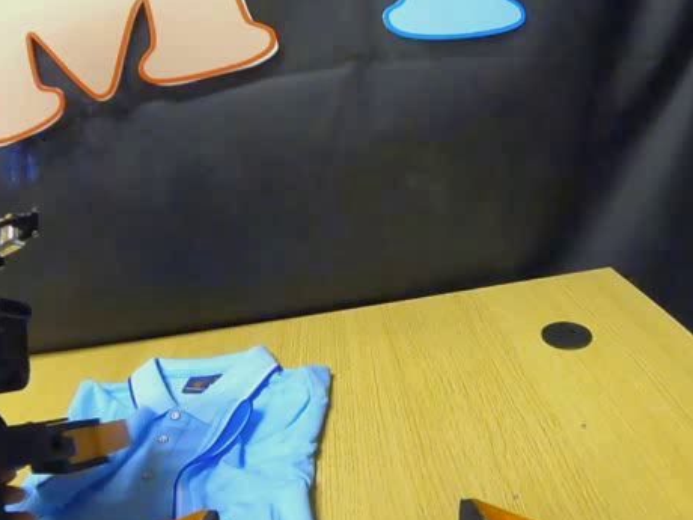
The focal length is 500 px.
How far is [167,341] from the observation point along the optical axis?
58.6cm

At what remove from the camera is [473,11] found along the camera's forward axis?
0.471 m

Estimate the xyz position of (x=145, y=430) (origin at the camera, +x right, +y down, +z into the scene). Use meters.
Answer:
(-0.195, 0.182, 0.408)

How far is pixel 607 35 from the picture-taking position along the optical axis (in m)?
0.501

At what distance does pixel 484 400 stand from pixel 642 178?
0.456 metres

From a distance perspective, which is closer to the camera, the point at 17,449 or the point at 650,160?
the point at 17,449

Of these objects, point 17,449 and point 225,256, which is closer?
point 17,449

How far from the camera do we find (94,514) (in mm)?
308

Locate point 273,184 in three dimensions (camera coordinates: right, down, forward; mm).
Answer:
(-80, -96, 526)

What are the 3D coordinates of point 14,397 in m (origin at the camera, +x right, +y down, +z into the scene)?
(-0.439, 0.192, 0.500)

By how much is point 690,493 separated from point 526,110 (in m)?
0.481

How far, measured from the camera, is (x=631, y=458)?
0.296 m

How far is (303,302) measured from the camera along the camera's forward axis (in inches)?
23.43

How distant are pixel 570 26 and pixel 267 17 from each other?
361 millimetres

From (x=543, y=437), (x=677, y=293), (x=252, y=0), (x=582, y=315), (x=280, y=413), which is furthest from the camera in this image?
(x=677, y=293)

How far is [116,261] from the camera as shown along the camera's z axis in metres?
0.542

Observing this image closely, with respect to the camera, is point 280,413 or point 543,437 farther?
point 280,413

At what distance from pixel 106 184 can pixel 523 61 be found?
50.7 centimetres

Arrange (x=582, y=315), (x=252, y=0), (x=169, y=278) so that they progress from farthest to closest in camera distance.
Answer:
(x=169, y=278)
(x=582, y=315)
(x=252, y=0)

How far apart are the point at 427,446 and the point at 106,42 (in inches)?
21.86

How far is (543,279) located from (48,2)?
726mm

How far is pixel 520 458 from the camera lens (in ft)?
1.069

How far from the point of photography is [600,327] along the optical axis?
0.475 meters
